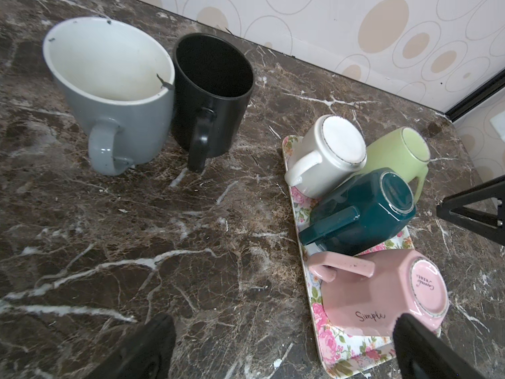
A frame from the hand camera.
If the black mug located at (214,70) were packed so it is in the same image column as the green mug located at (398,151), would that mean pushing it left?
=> No
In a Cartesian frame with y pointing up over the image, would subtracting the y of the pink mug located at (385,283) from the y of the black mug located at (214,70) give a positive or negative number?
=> Positive
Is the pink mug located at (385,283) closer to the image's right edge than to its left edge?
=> Yes
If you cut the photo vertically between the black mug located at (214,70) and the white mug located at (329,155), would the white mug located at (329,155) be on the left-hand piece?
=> No
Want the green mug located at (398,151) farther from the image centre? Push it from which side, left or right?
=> Left
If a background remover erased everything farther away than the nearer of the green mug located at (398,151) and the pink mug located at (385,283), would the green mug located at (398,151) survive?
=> No
